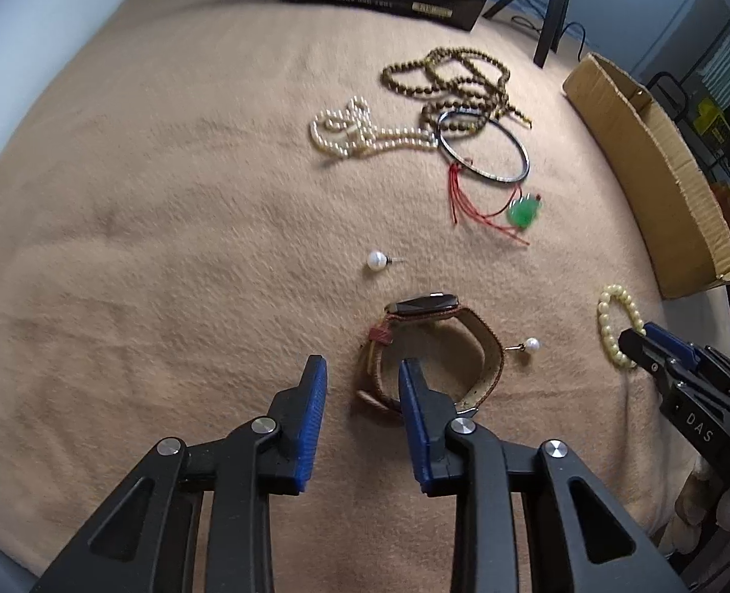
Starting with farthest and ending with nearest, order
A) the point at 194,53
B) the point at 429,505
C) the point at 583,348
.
the point at 194,53 > the point at 583,348 > the point at 429,505

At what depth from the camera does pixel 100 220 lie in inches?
5.17

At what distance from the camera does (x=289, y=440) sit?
0.075 metres

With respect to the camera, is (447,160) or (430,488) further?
(447,160)

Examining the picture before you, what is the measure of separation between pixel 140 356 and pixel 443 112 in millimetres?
236

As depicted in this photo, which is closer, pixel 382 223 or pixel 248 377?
pixel 248 377

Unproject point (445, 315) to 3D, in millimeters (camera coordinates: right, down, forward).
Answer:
(34, 8, 130)

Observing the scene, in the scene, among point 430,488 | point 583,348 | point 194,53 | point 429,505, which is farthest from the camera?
point 194,53

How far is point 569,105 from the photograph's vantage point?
243 mm

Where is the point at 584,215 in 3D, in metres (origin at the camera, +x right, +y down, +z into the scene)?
(0.164, -0.059, 0.188)

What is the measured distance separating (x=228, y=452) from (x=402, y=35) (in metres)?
0.343

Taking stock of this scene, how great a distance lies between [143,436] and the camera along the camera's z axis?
4.26 inches

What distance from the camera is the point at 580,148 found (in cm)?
21.6

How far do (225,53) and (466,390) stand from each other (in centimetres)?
29.9

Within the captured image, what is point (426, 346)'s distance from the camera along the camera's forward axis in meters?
0.143

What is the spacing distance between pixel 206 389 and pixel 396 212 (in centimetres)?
12.7

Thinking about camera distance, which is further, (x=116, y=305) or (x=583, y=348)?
(x=583, y=348)

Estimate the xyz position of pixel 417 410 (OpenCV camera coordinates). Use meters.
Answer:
(0.015, 0.033, 0.088)

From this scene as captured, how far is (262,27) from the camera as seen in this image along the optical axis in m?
0.203

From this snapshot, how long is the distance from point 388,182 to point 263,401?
0.420 ft

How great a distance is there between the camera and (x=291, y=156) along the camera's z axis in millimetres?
161

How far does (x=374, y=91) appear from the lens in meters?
0.189
